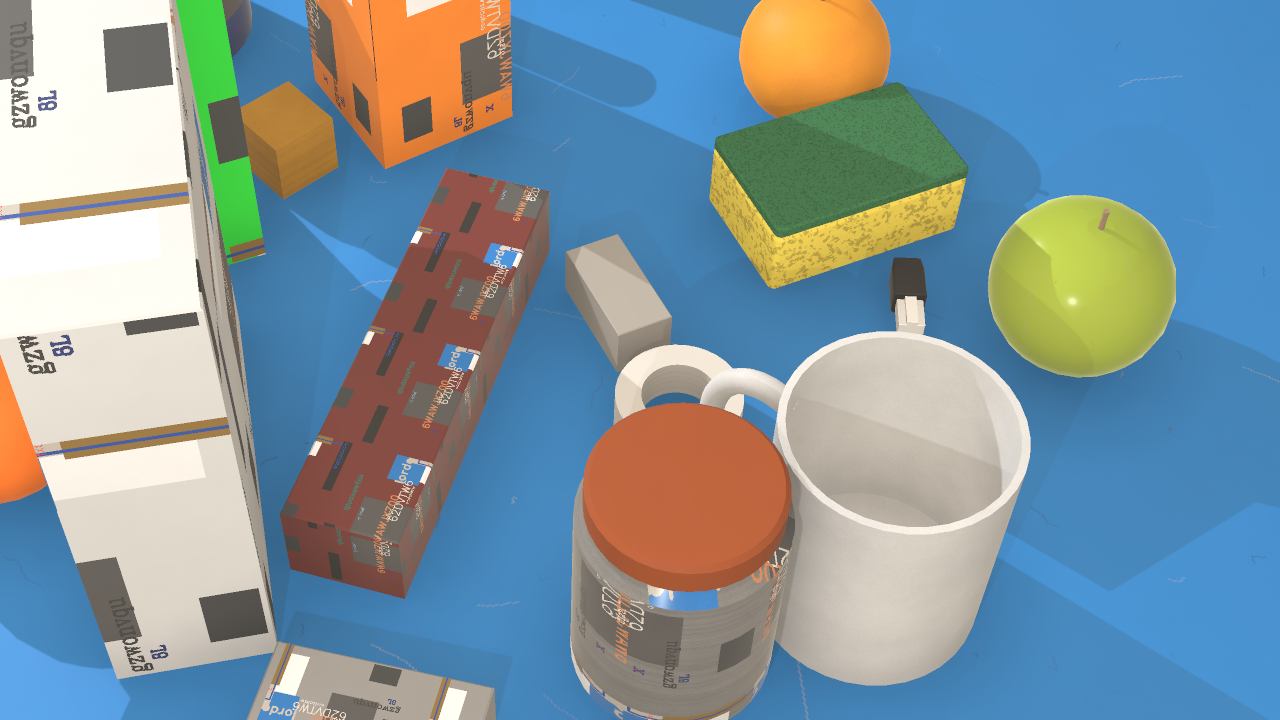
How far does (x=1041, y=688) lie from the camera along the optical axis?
2.327 ft

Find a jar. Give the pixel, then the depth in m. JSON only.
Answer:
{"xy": [679, 563], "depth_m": 0.605}

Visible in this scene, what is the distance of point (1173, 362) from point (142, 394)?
458 millimetres

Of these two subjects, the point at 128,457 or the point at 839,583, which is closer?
the point at 128,457

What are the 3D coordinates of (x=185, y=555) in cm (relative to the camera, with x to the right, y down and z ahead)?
(-15.8, 6.8, 64.4)

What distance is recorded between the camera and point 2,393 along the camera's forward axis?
0.697 metres

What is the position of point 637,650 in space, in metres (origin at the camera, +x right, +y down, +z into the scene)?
(-0.001, 0.101, 0.643)

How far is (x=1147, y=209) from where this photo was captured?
873 millimetres

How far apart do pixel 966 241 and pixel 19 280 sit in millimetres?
453

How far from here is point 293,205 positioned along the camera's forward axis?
2.798 feet

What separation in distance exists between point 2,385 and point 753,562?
0.971 ft

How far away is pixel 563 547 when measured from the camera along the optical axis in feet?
2.431

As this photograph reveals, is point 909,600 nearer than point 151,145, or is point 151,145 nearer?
point 151,145

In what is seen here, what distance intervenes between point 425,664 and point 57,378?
0.206 m

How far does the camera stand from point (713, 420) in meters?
0.642

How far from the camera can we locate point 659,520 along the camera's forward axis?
615 mm

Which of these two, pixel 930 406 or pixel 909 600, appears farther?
pixel 930 406

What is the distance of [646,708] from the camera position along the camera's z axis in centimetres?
67.2
